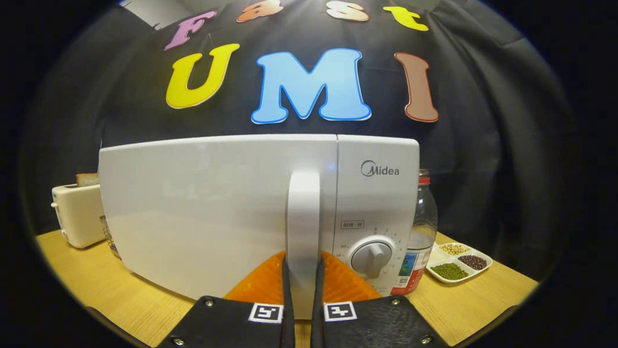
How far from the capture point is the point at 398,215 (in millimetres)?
143

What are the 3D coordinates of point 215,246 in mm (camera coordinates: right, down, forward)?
(-81, 72, 142)

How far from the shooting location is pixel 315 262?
0.113 meters

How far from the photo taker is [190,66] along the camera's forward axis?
525 mm

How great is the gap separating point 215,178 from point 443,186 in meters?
0.646

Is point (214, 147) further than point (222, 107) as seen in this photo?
No

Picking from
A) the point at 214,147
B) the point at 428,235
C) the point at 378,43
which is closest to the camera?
the point at 214,147

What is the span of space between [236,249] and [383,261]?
0.403 ft

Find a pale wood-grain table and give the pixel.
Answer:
(98, 287)

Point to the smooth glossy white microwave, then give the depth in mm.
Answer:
(204, 210), 141 mm

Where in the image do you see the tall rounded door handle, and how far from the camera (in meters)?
[303,235], 0.113 meters

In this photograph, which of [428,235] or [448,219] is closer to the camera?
[428,235]

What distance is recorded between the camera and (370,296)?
77mm

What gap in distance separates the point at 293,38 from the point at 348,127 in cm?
42.9

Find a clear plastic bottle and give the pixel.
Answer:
[420, 235]

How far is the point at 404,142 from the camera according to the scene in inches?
5.54

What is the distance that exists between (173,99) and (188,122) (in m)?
0.152

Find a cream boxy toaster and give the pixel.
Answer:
(76, 214)

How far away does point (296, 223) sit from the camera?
0.372 ft

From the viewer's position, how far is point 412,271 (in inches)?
7.12

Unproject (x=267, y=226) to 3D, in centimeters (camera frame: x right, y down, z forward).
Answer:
(-3.1, 4.6, 14.1)

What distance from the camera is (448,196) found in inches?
20.64
